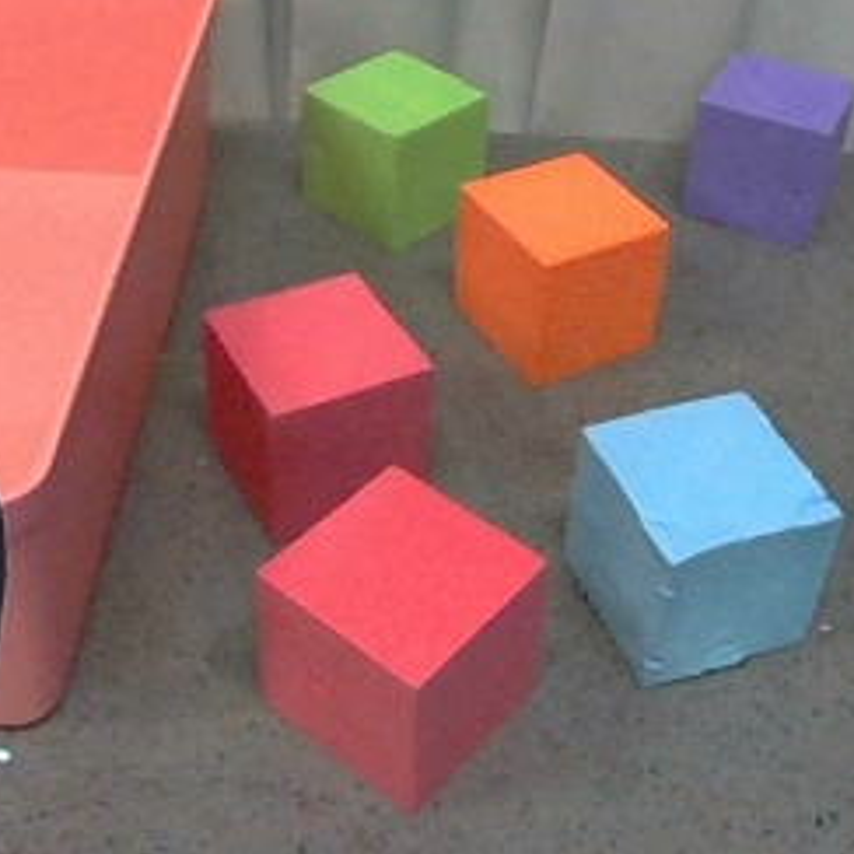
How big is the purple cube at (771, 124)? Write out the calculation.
Physical size ~ 8.1 cm
Edges: (743, 228), (789, 63)
Size in pixels = sqrt((789 - 743)**2 + (228 - 63)**2) = 171 px
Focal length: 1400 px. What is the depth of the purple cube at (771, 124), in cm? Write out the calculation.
Distance from the camera = focal length * physical size / size in pixels = 1400 * 8.1 / 171 = 66.3 cm
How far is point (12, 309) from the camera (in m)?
0.576
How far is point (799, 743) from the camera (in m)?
0.420
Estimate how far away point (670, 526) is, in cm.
41.0
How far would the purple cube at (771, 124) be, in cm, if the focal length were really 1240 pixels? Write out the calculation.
Distance from the camera = focal length * physical size / size in pixels = 1240 * 8.1 / 171 = 58.7 cm
